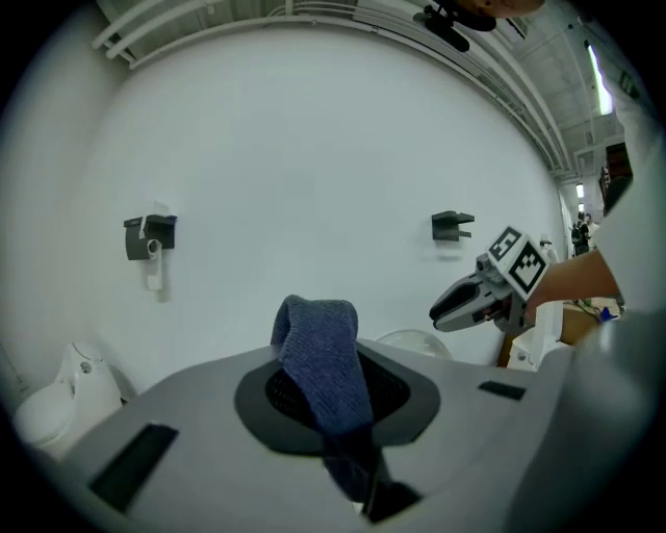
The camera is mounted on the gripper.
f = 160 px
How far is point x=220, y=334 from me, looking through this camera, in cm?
44.2 cm
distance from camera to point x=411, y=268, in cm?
55.3 cm
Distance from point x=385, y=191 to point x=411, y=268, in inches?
11.8 in
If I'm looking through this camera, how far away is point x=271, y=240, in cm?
46.2 cm
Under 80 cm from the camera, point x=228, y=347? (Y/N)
Y
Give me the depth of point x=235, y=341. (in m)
0.453 m
